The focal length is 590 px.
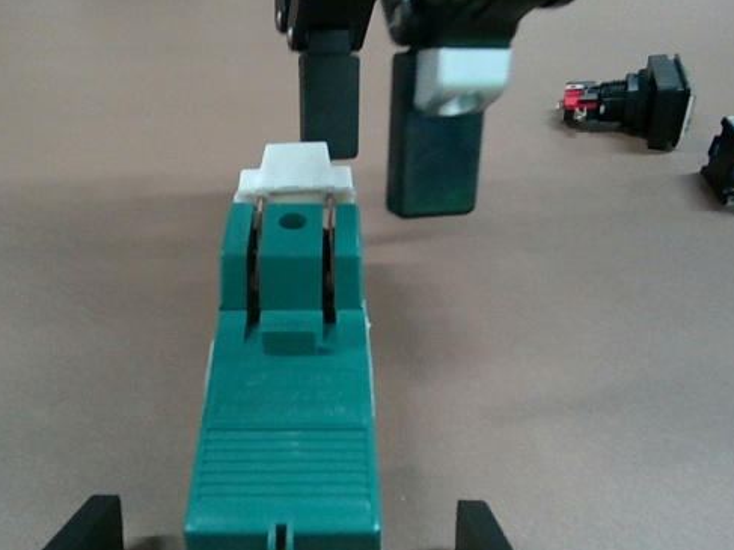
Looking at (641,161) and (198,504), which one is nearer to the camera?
(198,504)

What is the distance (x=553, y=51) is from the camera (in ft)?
1.444

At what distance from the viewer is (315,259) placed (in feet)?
0.545

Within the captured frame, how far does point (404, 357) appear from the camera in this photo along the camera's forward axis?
20.0 cm

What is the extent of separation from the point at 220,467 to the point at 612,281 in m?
0.175

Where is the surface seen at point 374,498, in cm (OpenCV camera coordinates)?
(0.2, 5.0, 12.9)

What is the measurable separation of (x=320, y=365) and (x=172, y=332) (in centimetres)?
7.4

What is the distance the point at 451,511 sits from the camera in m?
0.157

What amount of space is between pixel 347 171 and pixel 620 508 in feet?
0.429

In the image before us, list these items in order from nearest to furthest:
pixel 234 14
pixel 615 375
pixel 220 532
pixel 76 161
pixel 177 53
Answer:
1. pixel 220 532
2. pixel 615 375
3. pixel 76 161
4. pixel 177 53
5. pixel 234 14

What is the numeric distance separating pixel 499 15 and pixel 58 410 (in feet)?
0.539

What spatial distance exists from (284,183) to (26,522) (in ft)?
0.407

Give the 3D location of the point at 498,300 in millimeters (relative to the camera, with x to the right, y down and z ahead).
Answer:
(50, 10, 226)

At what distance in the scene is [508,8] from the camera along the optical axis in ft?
0.408

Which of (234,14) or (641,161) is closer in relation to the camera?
(641,161)

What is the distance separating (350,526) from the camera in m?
0.124

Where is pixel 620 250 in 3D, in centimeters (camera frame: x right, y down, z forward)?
(10.7, -1.0, 25.6)

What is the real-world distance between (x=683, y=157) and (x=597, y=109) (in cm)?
5.2

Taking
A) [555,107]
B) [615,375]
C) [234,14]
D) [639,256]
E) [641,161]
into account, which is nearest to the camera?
[615,375]

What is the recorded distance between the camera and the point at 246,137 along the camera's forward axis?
0.320m

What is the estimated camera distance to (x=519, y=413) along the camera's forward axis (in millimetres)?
185

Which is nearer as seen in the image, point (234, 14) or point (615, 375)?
point (615, 375)

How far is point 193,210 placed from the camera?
264mm
